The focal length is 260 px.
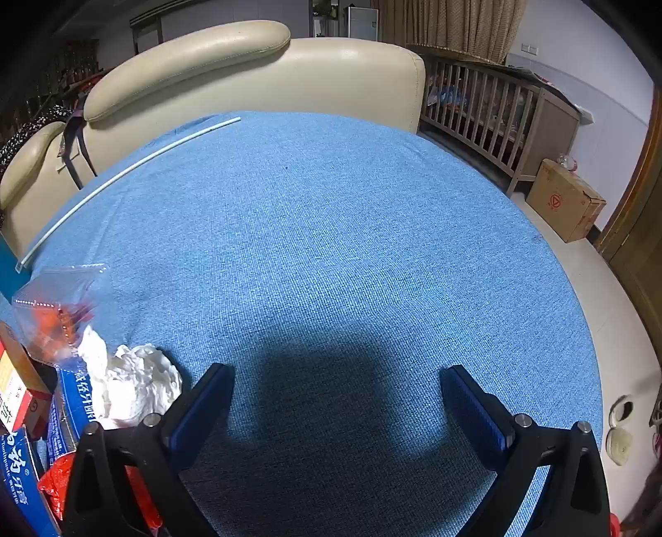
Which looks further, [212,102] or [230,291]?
[212,102]

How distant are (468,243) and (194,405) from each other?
19.1 cm

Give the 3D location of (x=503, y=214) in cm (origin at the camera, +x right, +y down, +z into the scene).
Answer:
(16.1, -7.3, 19.5)

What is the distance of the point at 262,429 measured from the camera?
0.097m

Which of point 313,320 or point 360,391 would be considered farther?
point 313,320

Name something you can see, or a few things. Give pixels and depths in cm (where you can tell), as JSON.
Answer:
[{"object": "red wrapper", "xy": [56, 483]}, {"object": "cream sofa", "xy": [290, 79], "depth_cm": 39.7}, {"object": "thin white tube", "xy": [123, 173]}]

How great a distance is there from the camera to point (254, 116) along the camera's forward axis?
397 millimetres

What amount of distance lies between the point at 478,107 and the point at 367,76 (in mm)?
1464

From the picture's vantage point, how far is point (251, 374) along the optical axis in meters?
0.113

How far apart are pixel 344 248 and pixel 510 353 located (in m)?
0.122

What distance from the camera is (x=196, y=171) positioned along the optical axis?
25.2 cm

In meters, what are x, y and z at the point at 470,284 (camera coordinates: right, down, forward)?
(0.086, -0.004, 0.145)

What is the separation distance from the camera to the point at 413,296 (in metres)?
0.139

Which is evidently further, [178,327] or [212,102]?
[212,102]

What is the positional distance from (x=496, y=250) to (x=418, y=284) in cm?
8.1

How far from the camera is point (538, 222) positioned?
1233 mm

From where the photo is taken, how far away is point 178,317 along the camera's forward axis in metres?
0.131

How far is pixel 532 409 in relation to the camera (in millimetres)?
95
